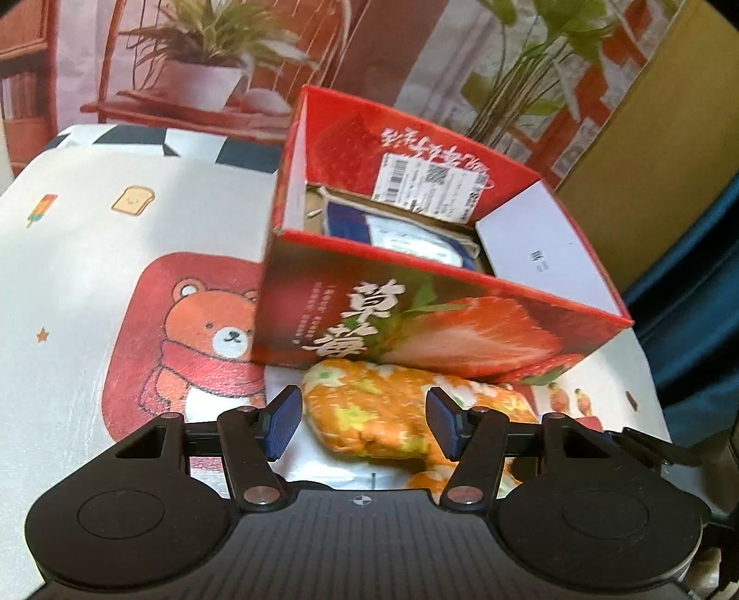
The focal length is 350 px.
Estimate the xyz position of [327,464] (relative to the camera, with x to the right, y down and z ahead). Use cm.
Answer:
(-2.2, 9.4, 19.8)

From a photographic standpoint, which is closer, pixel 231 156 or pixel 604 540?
pixel 604 540

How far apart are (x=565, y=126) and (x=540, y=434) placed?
0.67 m

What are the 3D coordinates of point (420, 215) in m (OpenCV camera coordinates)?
(0.071, -0.119, 0.412)

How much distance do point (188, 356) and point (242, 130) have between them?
0.46 m

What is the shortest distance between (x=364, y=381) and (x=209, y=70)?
538 mm

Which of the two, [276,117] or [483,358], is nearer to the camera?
[483,358]

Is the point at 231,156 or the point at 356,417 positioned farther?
the point at 231,156

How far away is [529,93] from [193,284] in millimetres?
597

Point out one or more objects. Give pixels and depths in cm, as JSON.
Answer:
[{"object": "strawberry box", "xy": [416, 323], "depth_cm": 21.1}, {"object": "orange floral cloth", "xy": [393, 416], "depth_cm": 19.9}]

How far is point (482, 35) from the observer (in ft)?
1.28

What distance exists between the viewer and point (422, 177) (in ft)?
1.21

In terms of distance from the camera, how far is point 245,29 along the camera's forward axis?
37.0 cm

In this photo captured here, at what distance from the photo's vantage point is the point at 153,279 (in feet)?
0.82

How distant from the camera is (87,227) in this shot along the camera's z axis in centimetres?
24.7

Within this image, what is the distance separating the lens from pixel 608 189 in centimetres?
55.9

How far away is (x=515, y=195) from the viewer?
1.294 feet

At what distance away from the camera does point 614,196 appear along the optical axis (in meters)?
0.56
